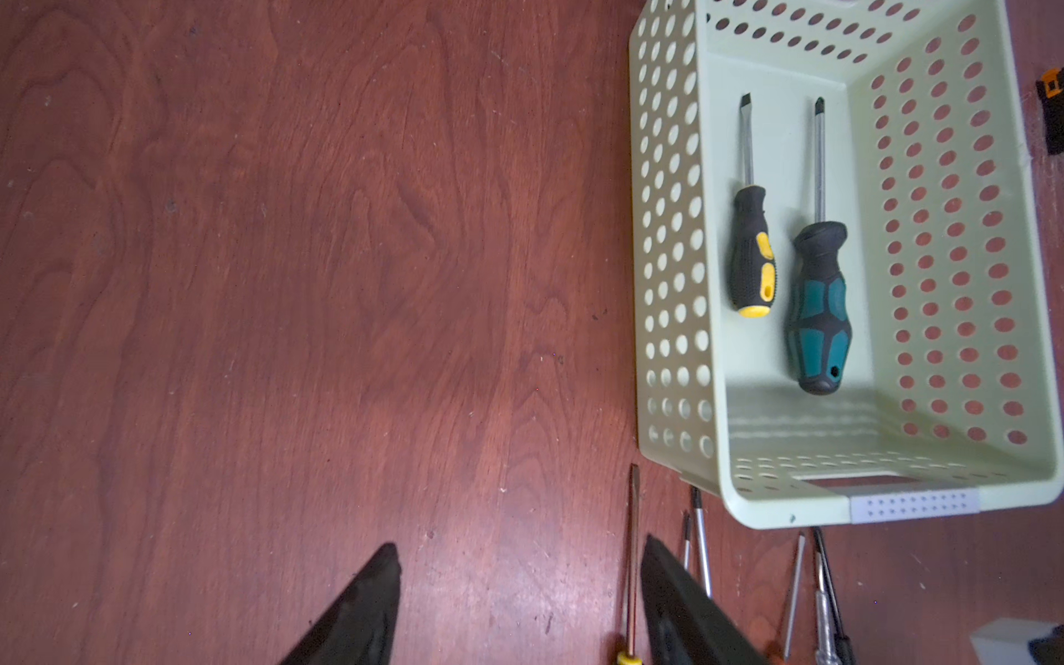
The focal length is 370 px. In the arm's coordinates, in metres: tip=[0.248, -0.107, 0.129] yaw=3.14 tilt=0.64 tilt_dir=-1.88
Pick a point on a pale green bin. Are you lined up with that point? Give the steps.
Pale green bin: at (674, 229)
Where the gripper would land if it went straight down: (474, 467)
Offset right in the image: about 0.097 m
Offset up in the image: about 0.116 m
Image right, in the arm's axes = (cos(yaw), sin(yaw)) = (cos(3.14), sin(3.14)) = (-1.000, 0.002)
Image up, in the arm's axes = (-sin(yaw), cos(yaw)) = (-0.002, -1.000)
Move = offset right * image right + offset up * image up = 0.097 * (-1.000, 0.002) + 0.116 * (-0.002, -1.000) = (-0.097, -0.116) m
Target = tip + move = (0.248, -0.107) + (-0.097, -0.116) = (0.151, -0.223) m
Length of the move = sqrt((-0.097)^2 + (-0.116)^2) = 0.151 m
Lined up (within 0.02 m)? 0.151 >= 0.02, so no
